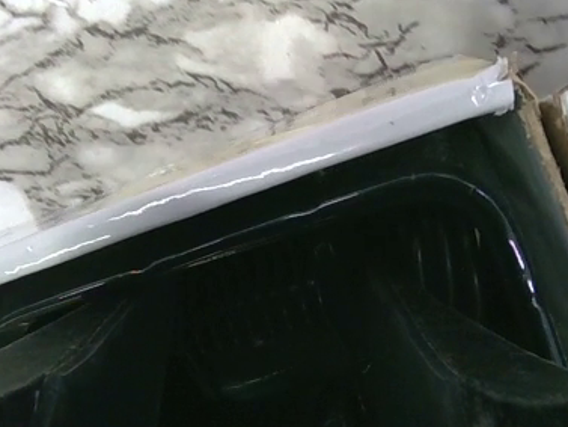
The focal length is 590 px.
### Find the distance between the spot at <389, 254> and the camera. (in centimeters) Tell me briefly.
Roughly 13.0 cm from the viewpoint.

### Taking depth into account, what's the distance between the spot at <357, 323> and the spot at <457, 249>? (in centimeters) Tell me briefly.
Around 2.9 cm.

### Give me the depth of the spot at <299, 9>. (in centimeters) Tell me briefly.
Maybe 14.0 cm.

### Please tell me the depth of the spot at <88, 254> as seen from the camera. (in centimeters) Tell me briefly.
About 11.8 cm from the camera.

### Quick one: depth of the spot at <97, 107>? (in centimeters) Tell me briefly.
Depth: 15.3 cm.

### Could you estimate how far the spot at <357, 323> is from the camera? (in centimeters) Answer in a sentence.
It's about 13.7 cm away.

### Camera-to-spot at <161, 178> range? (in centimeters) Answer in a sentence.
That's 15.6 cm.

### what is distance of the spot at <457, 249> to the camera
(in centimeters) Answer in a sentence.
It's 12.4 cm away.

